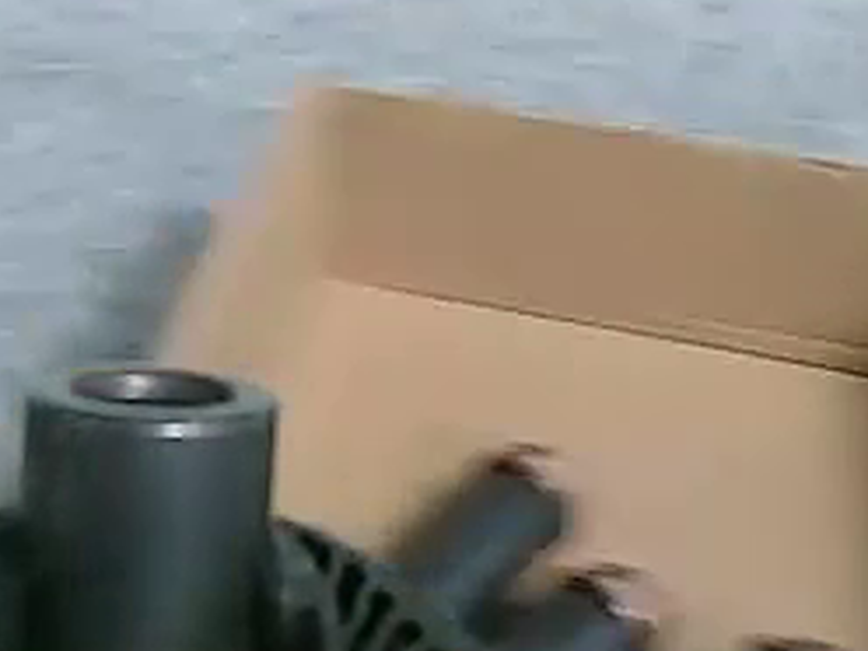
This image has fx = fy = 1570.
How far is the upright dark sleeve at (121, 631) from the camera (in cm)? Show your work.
Actual span ≈ 1.9 cm
Opposite edges: (22, 629), (267, 635)
Apparent span = √((267 − 22)² + (635 − 629)²) = 245 px
Distance = focal length × actual span ÷ apparent span = 1570 × 1.9 ÷ 245 = 12.2 cm
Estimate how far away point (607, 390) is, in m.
0.31
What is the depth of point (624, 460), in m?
0.30
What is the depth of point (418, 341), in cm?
32.4
